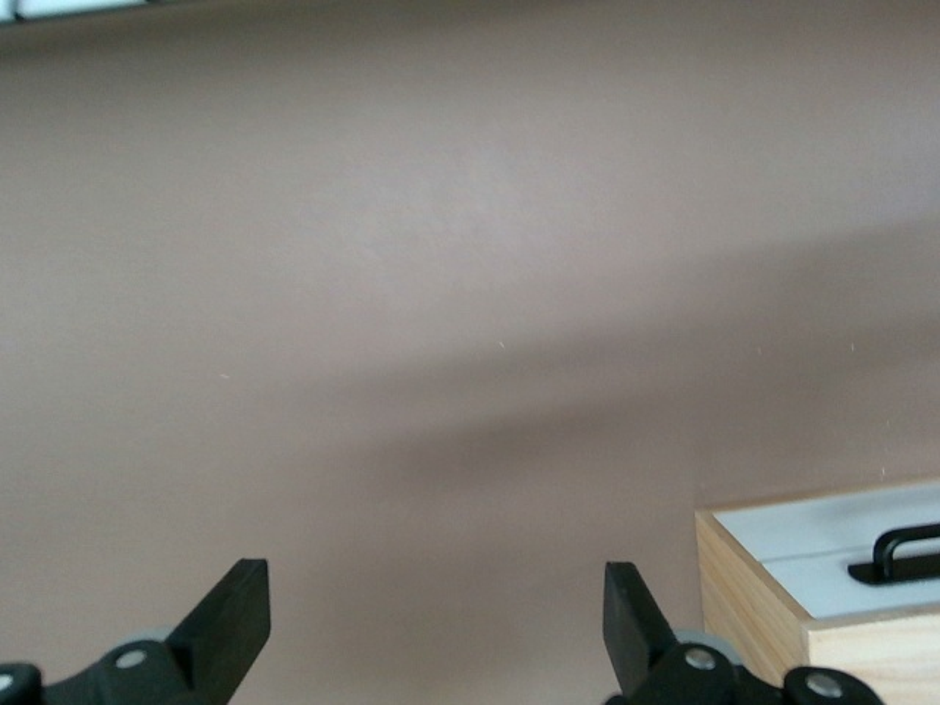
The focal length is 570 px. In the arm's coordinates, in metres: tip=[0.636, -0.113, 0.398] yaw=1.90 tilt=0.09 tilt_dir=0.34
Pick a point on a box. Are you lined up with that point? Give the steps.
Box: pixel (782, 595)
Going straight down, the gripper lands at: (463, 349)
Offset right in the picture ~ 0.242 m
Offset up in the picture ~ -0.169 m
Picture right, in the arm's axes = (cos(yaw), sin(yaw)) = (cos(1.90), sin(1.90)) = (-0.323, 0.946)
Picture up, in the arm's axes = (-sin(yaw), cos(yaw)) = (-0.946, -0.323)
Move = offset right * picture right + offset up * picture up = 0.242 * (-0.323, 0.946) + (-0.169) * (-0.946, -0.323) = (0.082, 0.284) m
Goal = tip + move = (0.636, -0.113) + (0.082, 0.284) = (0.718, 0.171) m
Length of the move = sqrt(0.082**2 + 0.284**2) = 0.296 m
Lined up (within 0.02 m)? 0.296 >= 0.02, so no
